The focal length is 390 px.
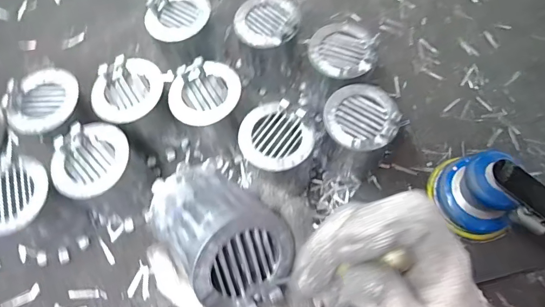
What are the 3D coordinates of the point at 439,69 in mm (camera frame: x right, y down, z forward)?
(267, -133, 622)

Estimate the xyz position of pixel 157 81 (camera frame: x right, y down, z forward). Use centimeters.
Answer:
(-14.4, -9.0, 49.6)

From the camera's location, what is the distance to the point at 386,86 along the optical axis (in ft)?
2.04

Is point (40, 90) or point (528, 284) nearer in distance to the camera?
point (40, 90)

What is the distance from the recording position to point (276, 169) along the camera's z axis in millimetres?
439

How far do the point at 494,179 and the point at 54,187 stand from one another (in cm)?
49.6

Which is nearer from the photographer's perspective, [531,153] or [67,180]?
[67,180]

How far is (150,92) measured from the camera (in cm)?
49.2

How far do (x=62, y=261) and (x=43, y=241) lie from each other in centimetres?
3.6

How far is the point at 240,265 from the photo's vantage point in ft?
1.02

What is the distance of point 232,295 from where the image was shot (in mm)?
312

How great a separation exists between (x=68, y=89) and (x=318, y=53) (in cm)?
31.6

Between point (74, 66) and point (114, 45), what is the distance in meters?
0.07

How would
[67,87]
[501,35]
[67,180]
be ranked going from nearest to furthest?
[67,180] → [67,87] → [501,35]

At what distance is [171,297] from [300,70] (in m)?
0.41

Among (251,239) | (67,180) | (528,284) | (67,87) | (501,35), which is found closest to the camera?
(251,239)

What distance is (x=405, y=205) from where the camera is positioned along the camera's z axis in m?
0.20

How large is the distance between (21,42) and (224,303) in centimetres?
61.6

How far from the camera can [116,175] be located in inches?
17.69

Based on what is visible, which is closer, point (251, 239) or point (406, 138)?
point (251, 239)

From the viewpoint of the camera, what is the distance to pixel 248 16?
21.16 inches

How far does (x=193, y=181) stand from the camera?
352mm

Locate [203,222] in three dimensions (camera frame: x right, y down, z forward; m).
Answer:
(-0.052, 0.052, 0.299)
